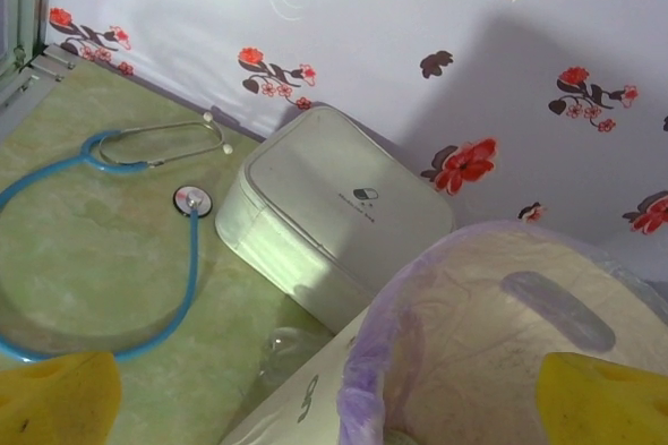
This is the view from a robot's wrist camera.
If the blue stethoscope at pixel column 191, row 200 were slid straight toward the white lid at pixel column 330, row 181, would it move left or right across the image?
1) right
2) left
1

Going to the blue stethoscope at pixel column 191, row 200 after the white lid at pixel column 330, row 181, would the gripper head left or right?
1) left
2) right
1

